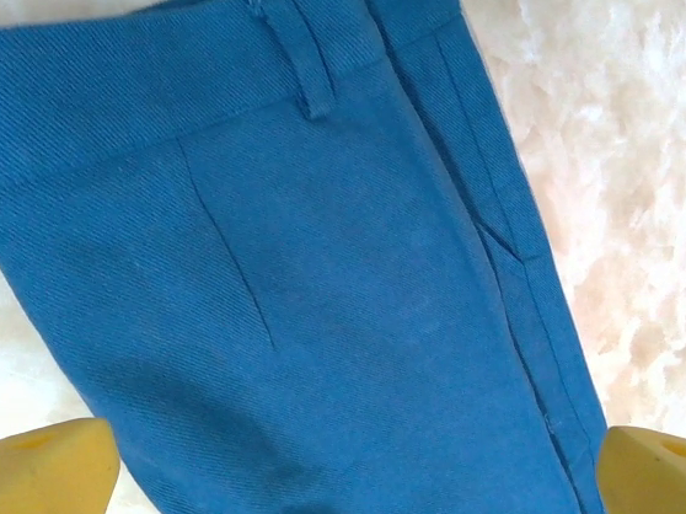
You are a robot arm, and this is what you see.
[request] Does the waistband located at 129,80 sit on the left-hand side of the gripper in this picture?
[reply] Yes.
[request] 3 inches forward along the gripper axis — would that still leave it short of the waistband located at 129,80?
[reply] Yes.
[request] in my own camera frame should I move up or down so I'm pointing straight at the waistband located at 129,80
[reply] up
